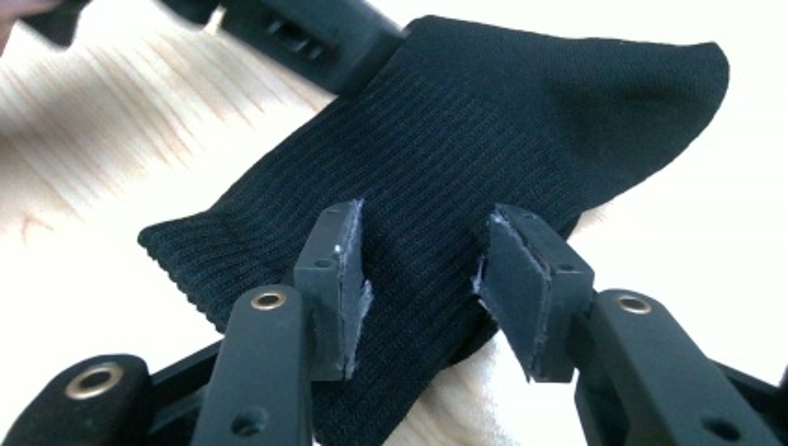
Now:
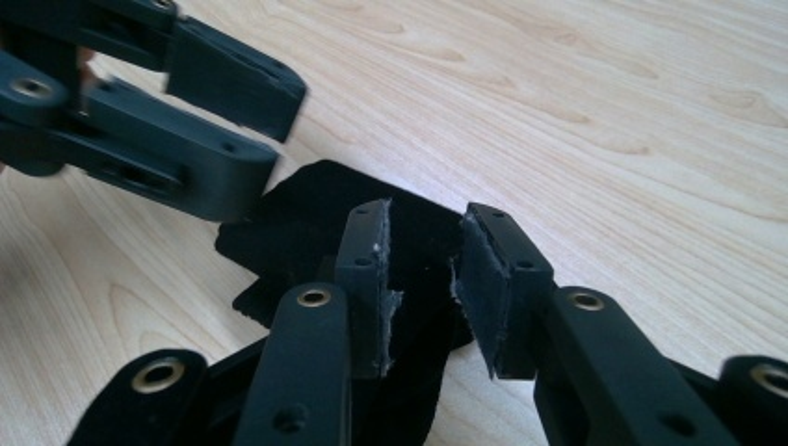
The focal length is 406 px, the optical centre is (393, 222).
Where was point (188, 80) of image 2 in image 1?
moved
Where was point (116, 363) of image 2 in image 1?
[24, 317]
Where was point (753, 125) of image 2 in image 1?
out of view
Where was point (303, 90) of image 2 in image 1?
moved
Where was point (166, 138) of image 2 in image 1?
moved
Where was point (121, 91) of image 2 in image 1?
moved
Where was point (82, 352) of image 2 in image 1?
out of view
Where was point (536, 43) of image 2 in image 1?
out of view
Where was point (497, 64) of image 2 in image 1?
out of view
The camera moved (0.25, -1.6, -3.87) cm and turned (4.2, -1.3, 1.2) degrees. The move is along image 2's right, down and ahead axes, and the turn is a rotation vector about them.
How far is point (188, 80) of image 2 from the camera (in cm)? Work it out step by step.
Same point in image 1: it moved, so can't triangulate
Estimated depth ≈ 12.2 cm
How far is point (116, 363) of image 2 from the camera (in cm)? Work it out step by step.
Same point in image 1: (24, 317)
Lens distortion: small
Without the rotation = (24, 317) rotated by (-4.2, 1.3, -1.2) degrees = (36, 354)
Disparity in x = 36 - 116 = -80 px
Pixels from centre = 36 - 393 = -357 px
Depth = (focal length * move right - pixels from centre * move ahead) / disparity = (406 * 0.25 - (-357) * (-3.87)) / (-80) = (101.5 - 1381.59) / (-80) = -1280.09 / (-80) = 16.0 cm
